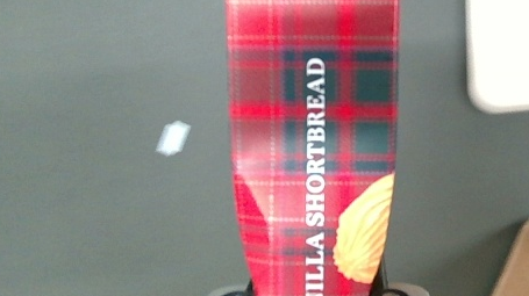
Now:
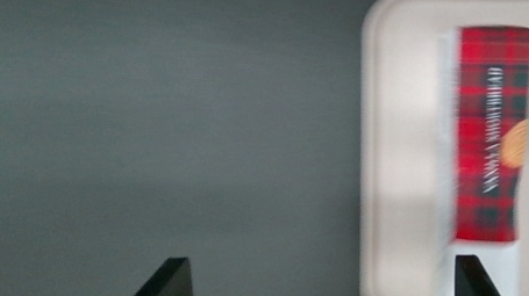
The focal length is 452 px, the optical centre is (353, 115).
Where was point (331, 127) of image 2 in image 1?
out of view
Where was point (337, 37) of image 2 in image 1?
out of view
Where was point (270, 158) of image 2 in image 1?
out of view
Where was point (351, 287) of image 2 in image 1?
[464, 84]
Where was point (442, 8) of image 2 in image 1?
out of view
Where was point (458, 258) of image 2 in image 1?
on the gripper
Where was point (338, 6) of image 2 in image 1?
out of view
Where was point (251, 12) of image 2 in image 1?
out of view
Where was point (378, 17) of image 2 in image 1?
out of view
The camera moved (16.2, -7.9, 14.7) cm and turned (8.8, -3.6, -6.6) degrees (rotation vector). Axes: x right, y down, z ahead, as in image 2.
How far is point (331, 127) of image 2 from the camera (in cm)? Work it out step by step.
Same point in image 1: out of view, so can't triangulate
Depth ≈ 35.3 cm
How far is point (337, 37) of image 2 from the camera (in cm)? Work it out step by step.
Same point in image 1: out of view, so can't triangulate
Depth ≈ 34.5 cm
